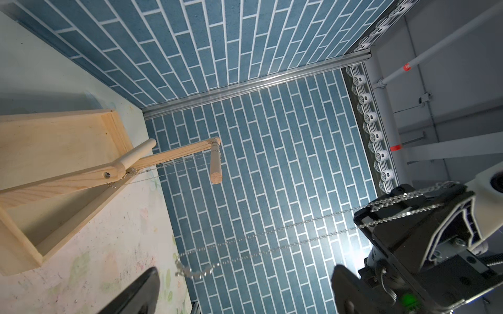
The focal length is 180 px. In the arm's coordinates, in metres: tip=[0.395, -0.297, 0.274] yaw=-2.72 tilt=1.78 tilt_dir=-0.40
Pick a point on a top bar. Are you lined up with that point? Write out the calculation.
Top bar: at (215, 163)
Going straight down, the gripper lands: left of the picture
Offset right in the picture ≈ -0.121 m (measured in the arm's xy plane; from this camera angle, the point appears right of the landing spot)
Offset up in the picture ≈ 0.160 m
Picture right, in the arm's axes = (cos(yaw), sin(yaw)) = (cos(-2.72), sin(-2.72)) = (-0.912, -0.409)
Picture up, in the arm's axes = (-sin(yaw), cos(yaw)) = (0.409, -0.912)
Move = offset right × picture right + offset up × picture up = -0.121 × (-0.912, -0.409) + 0.160 × (0.409, -0.912) = (0.176, -0.096) m
Target = tip + move = (0.395, -0.297) + (0.176, -0.096) = (0.571, -0.393) m
Distance to move = √(0.176² + (-0.096)²) = 0.200 m
Lined up (within 0.02 m)? 0.200 ≥ 0.02, so no
